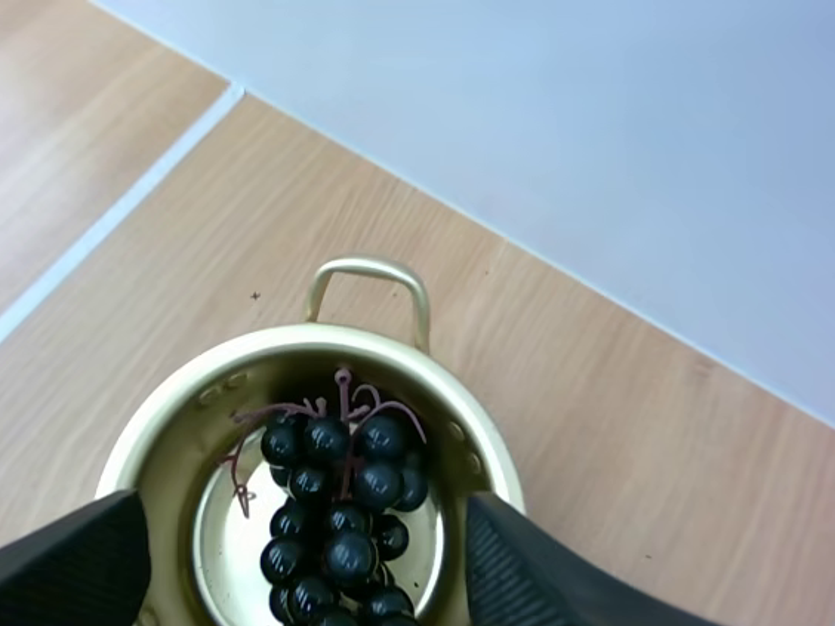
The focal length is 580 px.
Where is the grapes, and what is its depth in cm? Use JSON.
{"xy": [336, 555], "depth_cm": 22.0}
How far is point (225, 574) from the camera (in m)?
0.275
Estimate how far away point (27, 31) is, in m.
0.403
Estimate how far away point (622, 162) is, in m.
0.370
